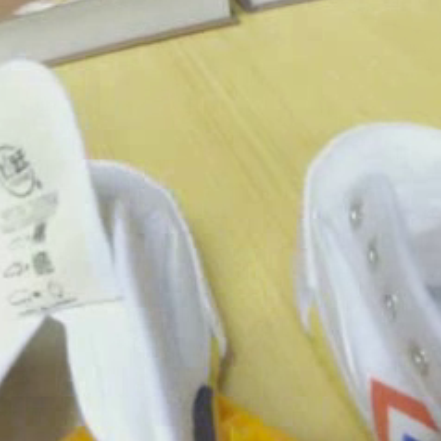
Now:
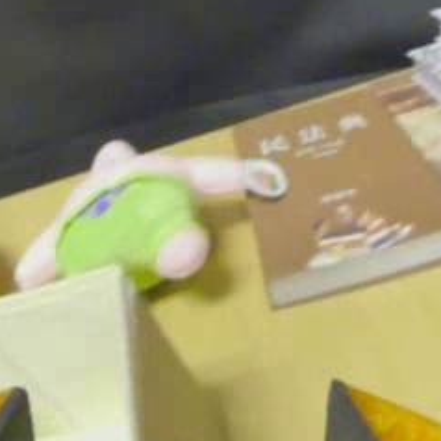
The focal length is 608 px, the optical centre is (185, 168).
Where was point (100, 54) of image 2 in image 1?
out of view
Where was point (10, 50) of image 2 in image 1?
out of view
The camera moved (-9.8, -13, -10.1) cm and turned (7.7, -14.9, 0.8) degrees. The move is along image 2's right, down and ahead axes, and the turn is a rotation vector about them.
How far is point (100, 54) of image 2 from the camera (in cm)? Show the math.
Match in image 1: out of view, so can't triangulate
Estimated depth ≈ 78.1 cm
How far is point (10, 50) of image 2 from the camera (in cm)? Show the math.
Match in image 1: out of view, so can't triangulate
Estimated depth ≈ 76.7 cm
